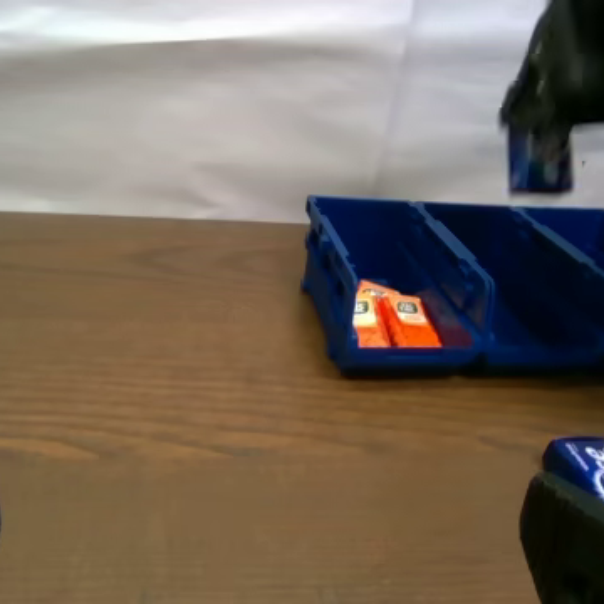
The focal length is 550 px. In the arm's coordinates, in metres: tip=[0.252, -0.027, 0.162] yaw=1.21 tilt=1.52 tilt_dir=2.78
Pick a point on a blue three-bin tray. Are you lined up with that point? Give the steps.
Blue three-bin tray: at (552, 287)
Going straight down, the gripper lands: below the image
Error right in the image ~ 0.234 m
Error up in the image ~ 0.333 m
Image right, in the arm's axes = (cos(yaw), sin(yaw)) = (cos(1.21), sin(1.21)) = (0.353, 0.936)
Image up, in the arm's axes = (-sin(yaw), cos(yaw)) = (-0.936, 0.353)
Move = error right * image right + error up * image up = 0.234 * (0.353, 0.936) + 0.333 * (-0.936, 0.353) = (-0.229, 0.337) m
Target = tip + move = (0.252, -0.027) + (-0.229, 0.337) = (0.023, 0.310) m
Length of the move = sqrt((-0.229)**2 + 0.337**2) = 0.407 m
Lined up (within 0.02 m)? 0.407 >= 0.02, so no
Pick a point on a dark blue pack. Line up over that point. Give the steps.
Dark blue pack: at (583, 458)
Going straight down, the gripper lands: below the image
Error right in the image ~ 0.195 m
Error up in the image ~ 0.170 m
Image right, in the arm's axes = (cos(yaw), sin(yaw)) = (cos(1.21), sin(1.21)) = (0.353, 0.936)
Image up, in the arm's axes = (-sin(yaw), cos(yaw)) = (-0.936, 0.353)
Move = error right * image right + error up * image up = 0.195 * (0.353, 0.936) + 0.170 * (-0.936, 0.353) = (-0.090, 0.243) m
Target = tip + move = (0.252, -0.027) + (-0.090, 0.243) = (0.162, 0.216) m
Length of the move = sqrt((-0.090)**2 + 0.243**2) = 0.259 m
Lined up before the move (within 0.02 m)? 0.259 >= 0.02, so no
